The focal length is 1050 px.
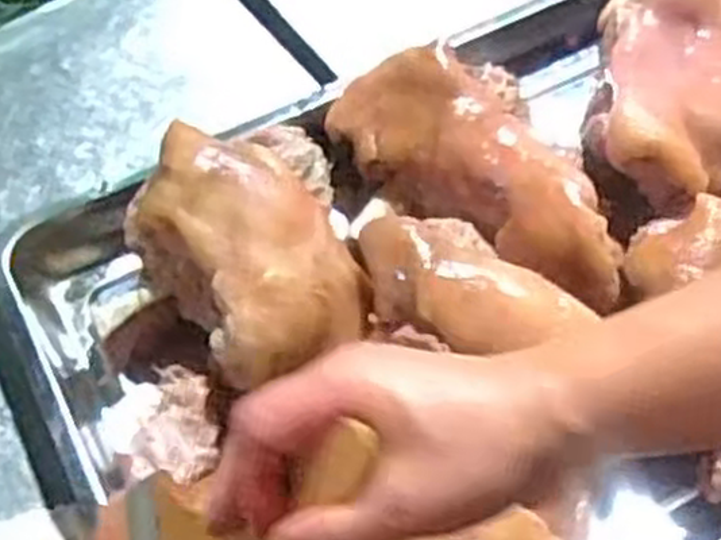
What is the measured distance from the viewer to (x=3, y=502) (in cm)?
62.1

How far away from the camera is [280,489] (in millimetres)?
404

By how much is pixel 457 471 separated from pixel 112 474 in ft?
1.02

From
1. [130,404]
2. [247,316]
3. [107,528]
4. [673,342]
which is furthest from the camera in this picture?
[130,404]

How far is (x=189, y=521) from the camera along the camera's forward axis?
467 mm

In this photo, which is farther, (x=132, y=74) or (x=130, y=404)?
(x=132, y=74)

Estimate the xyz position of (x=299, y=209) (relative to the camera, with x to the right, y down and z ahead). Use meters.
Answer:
(-0.036, -0.035, 0.619)

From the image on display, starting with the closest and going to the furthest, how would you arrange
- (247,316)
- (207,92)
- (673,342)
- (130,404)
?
(673,342) → (247,316) → (130,404) → (207,92)

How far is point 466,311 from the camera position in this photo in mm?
587

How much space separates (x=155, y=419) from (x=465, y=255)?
0.21 m

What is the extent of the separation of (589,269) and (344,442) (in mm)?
293

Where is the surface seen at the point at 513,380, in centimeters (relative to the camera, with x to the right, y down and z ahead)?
(5.8, 4.1, 39.6)

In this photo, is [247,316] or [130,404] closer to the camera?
[247,316]

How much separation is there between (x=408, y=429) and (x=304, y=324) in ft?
0.72

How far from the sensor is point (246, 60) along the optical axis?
801mm

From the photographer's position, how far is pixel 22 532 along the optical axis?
24.06 inches

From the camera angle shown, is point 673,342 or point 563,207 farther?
point 563,207

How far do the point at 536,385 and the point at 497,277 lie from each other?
208 millimetres

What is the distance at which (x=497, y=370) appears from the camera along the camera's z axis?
1.328 feet

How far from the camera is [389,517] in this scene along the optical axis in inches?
14.88

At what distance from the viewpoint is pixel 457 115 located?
26.30 inches

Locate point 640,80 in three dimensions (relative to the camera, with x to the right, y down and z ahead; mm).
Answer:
(179, -121, 666)

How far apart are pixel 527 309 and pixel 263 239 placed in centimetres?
15.3
